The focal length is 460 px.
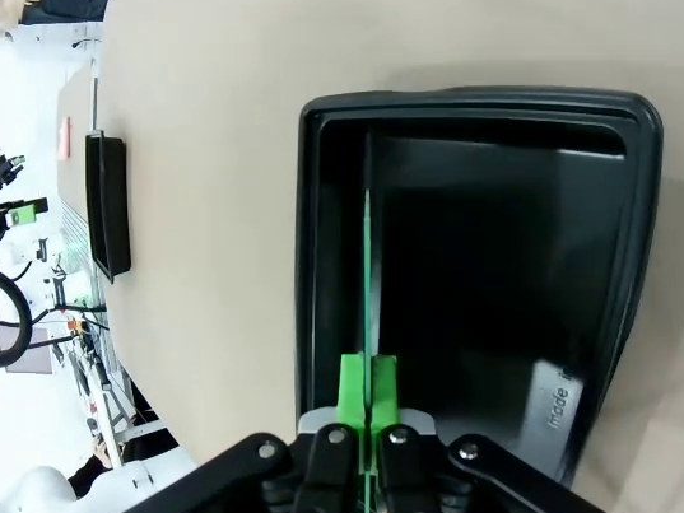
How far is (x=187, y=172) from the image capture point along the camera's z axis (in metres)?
0.363

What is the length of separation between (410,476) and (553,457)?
0.303ft

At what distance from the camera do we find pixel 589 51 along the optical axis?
0.402ft

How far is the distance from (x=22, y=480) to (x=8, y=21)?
2.601 m

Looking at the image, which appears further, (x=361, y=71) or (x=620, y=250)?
(x=361, y=71)

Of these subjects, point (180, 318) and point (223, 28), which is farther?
point (180, 318)

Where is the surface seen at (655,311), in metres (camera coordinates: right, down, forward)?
(0.098, 0.017, 0.119)

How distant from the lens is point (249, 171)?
0.286m

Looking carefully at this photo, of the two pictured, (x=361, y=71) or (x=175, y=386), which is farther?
(x=175, y=386)

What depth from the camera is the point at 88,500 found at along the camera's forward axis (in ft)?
1.889

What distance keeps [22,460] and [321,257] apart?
356.3 centimetres

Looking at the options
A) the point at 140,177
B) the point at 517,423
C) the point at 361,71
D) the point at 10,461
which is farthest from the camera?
the point at 10,461

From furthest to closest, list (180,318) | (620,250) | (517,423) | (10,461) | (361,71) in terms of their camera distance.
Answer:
(10,461) > (180,318) > (361,71) > (517,423) > (620,250)

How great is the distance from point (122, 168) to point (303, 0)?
36.9cm

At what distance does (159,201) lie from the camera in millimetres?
423

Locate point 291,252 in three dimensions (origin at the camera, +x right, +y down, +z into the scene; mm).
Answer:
(-29, -2, 262)

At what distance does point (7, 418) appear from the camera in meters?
2.384

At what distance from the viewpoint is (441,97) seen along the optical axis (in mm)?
136

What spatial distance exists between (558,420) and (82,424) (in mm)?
3478

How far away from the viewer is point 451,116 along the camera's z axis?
13.8 centimetres

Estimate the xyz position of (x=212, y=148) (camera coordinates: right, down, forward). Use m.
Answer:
(-0.097, -0.080, 0.323)

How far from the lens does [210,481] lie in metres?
0.087
